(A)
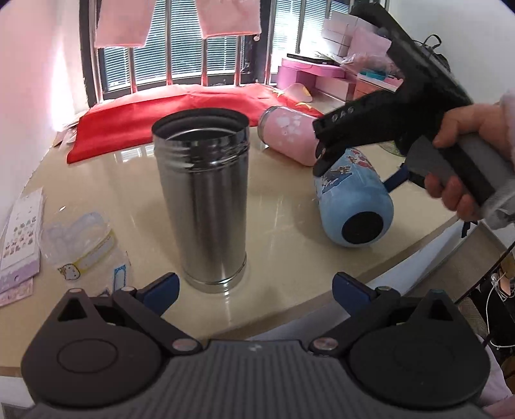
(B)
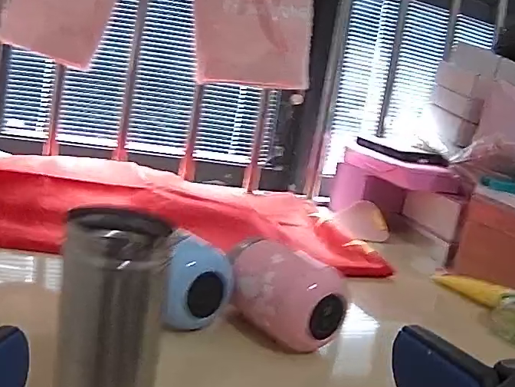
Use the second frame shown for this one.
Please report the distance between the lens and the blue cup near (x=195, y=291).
0.507 m.

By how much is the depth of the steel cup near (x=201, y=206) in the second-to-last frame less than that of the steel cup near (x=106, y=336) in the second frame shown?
0.149 m.

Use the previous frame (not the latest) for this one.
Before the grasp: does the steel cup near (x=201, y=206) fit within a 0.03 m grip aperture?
No.

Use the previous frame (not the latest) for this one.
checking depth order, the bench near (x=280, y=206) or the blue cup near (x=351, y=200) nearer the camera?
The blue cup.

